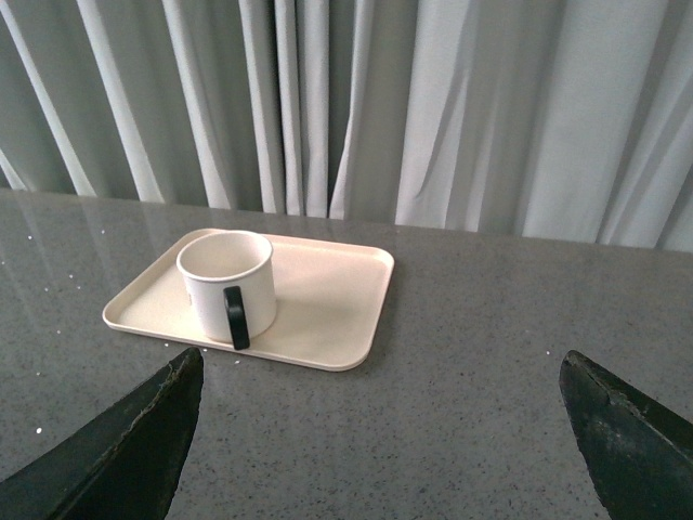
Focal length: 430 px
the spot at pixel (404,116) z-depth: 60.1 cm
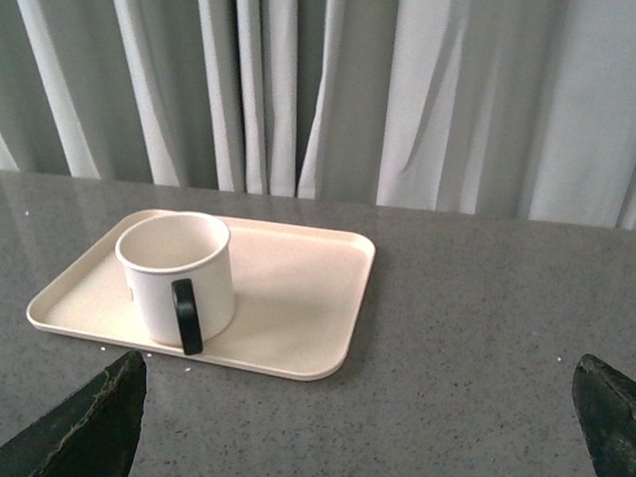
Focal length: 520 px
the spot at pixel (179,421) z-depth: 38.4 cm
